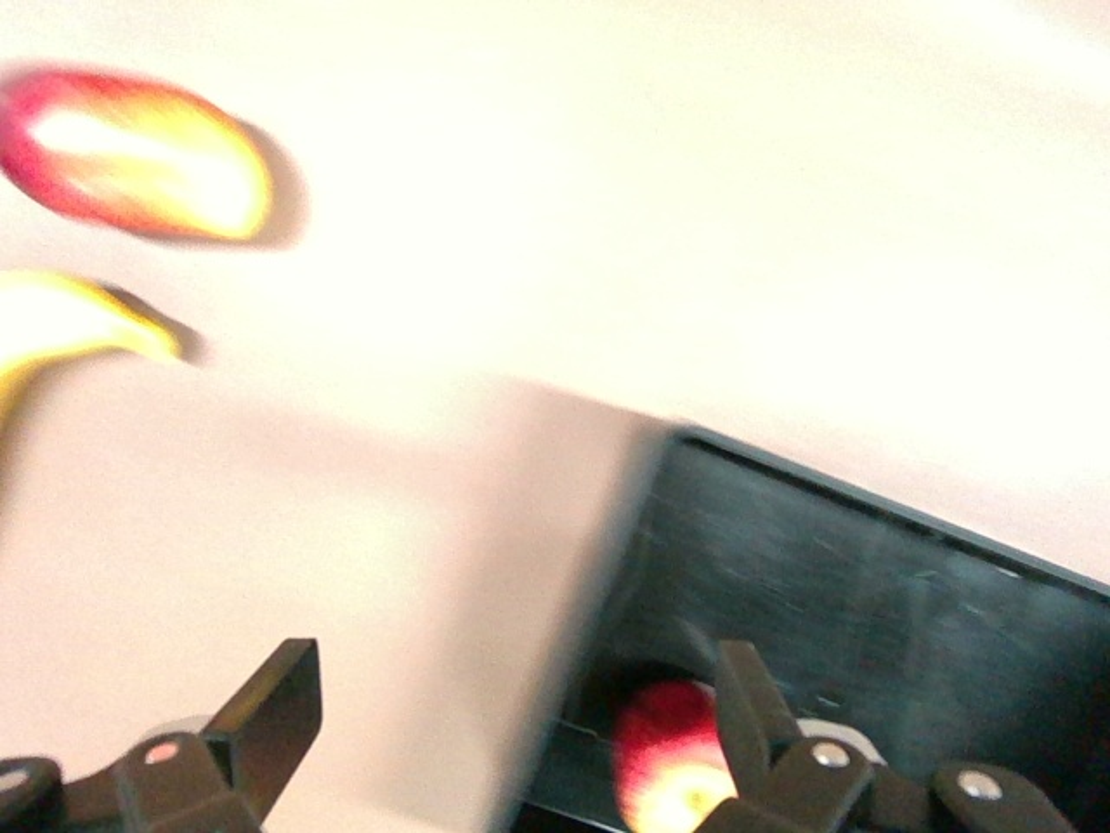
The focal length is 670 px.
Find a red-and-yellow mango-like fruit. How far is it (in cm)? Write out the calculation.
Pixel: (136, 151)
Opposite edges: (125, 230), (147, 81)
Size in the image = sqrt((147 - 125)**2 + (230 - 81)**2) = 151 px
Physical size ~ 6.4 cm
Distance from the camera = focal length * physical size / size in the image = 670 * 6.4 / 151 = 28.4 cm
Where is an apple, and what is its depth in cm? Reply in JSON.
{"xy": [668, 759], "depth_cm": 29.1}
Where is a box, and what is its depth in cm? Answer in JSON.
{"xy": [902, 590], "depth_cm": 34.4}
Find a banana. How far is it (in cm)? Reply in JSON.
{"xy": [61, 327], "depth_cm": 31.6}
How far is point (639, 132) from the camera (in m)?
0.318
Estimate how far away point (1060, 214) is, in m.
0.320
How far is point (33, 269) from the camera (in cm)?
33.2
